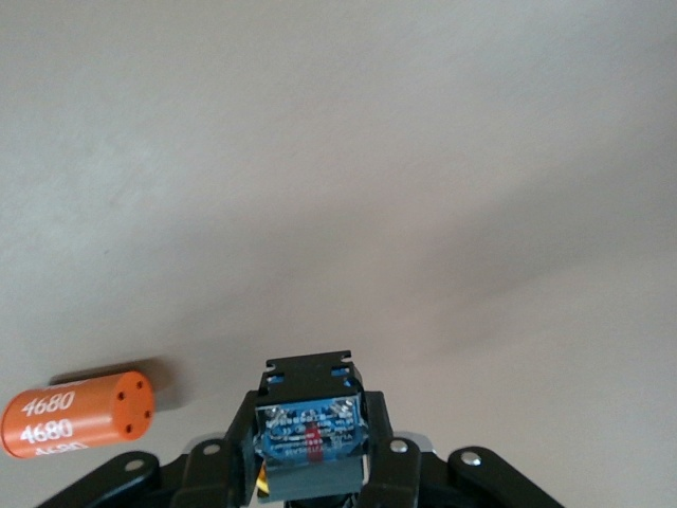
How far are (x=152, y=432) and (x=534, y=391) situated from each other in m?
0.28

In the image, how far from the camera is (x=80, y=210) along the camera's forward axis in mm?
252

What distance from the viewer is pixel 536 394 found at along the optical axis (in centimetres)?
28.5

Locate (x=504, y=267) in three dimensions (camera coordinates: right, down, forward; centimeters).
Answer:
(10.1, 0.5, 25.5)

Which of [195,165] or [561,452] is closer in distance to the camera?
[195,165]

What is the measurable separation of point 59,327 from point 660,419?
42.7 cm

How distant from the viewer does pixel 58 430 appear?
0.26 m

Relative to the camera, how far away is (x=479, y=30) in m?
0.21

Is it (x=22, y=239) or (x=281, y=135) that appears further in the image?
(x=22, y=239)

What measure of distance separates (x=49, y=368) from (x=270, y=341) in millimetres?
166

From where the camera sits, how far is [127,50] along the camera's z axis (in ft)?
0.72

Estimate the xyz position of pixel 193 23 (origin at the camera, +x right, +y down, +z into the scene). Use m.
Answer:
(-0.079, -0.125, 0.215)

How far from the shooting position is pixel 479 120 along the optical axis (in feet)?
0.74

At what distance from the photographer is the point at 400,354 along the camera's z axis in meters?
0.28

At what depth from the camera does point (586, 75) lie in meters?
0.22

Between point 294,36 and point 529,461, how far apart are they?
330 millimetres

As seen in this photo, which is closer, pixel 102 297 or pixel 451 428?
pixel 102 297

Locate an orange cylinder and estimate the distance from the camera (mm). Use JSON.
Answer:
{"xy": [76, 410], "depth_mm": 261}
